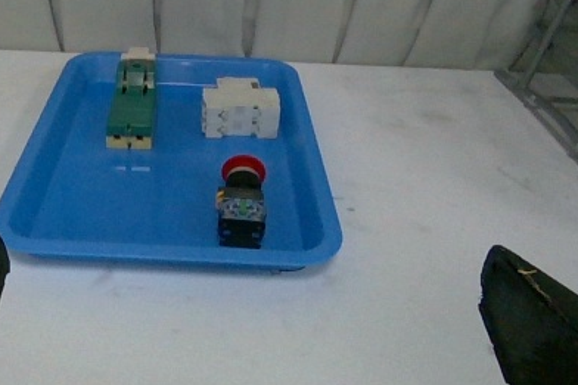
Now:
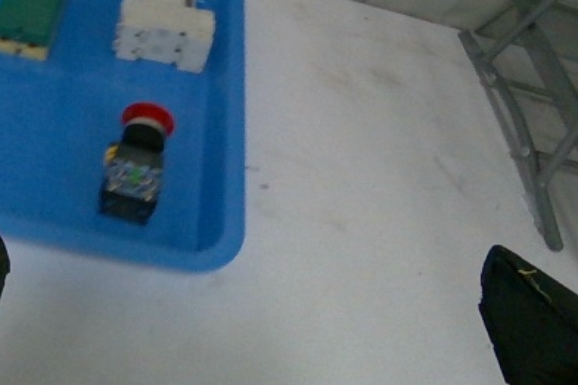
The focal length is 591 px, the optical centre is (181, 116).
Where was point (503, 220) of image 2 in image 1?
[575, 206]
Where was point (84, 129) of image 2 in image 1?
[194, 190]
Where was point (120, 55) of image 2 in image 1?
[208, 135]
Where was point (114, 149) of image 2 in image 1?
[222, 193]
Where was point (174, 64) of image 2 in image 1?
[254, 134]
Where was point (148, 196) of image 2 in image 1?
[257, 219]
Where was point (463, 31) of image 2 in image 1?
[497, 71]
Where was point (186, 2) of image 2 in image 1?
[252, 85]
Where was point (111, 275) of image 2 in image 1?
[241, 286]
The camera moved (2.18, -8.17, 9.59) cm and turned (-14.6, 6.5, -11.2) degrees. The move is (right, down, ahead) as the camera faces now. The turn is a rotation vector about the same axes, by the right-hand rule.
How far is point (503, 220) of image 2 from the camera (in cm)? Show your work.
Match in image 1: (575, 206)
Lens distortion: too large to triangulate
Estimated depth: about 47.3 cm
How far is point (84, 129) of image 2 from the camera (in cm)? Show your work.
Match in image 1: (194, 190)
Lens distortion: small
Without the rotation = (194, 190) rotated by (14.6, -6.5, 11.2) degrees = (127, 34)
Parallax in y = 34 - 129 = -95 px
Pixels from centre = 34 - 116 = -82 px
Depth = (focal length * move down - pixels from centre * move ahead) / parallax = (591 * (-8.17) - (-82) * 9.59) / (-95) = (-4828.47 - (-786.38)) / (-95) = -4042.09 / (-95) = 42.5 cm
